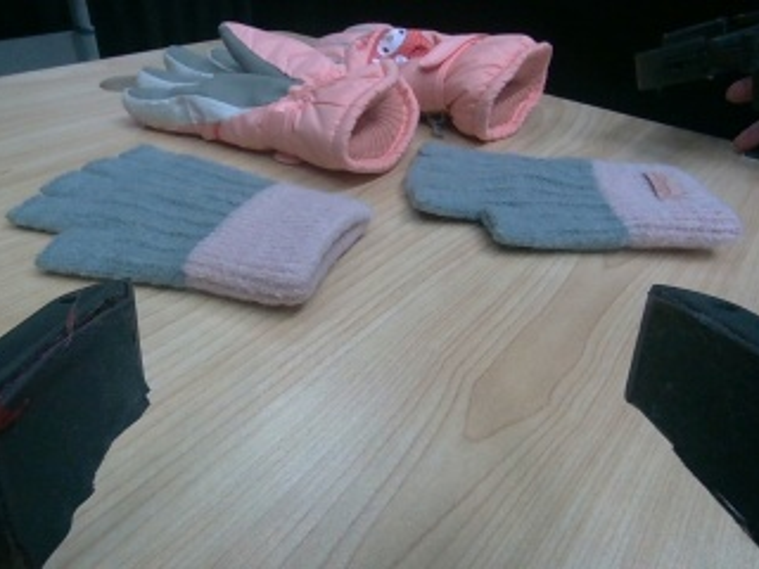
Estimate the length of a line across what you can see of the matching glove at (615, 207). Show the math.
Actual size ≈ 15.4 cm
Opposite edges: (405, 187), (736, 219)
Size in the image = sqrt((736 - 405)^2 + (219 - 187)^2) = 333 px
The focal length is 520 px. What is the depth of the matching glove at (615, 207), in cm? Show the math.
Distance = focal length * actual size / size in the image = 520 * 15.4 / 333 = 24.0 cm
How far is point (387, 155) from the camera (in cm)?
29.9
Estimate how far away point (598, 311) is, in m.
0.208
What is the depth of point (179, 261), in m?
0.206
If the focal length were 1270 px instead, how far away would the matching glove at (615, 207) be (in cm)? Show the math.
Distance = focal length * actual size / size in the image = 1270 * 15.4 / 333 = 58.7 cm
